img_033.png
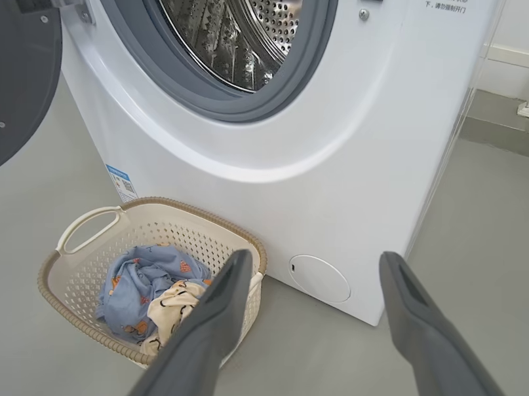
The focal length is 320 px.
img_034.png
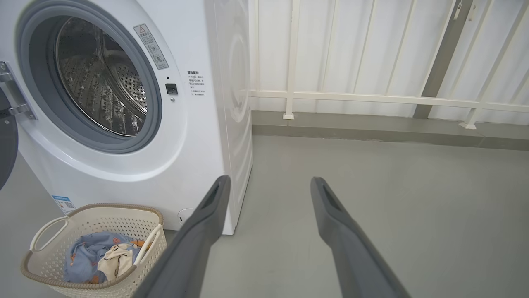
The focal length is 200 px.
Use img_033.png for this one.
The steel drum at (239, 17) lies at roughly 54.4 centimeters from the camera.
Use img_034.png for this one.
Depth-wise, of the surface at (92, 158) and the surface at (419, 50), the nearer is the surface at (92, 158).
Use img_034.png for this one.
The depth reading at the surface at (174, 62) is 37.1 centimeters.
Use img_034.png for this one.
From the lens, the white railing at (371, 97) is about 110.3 centimeters away.
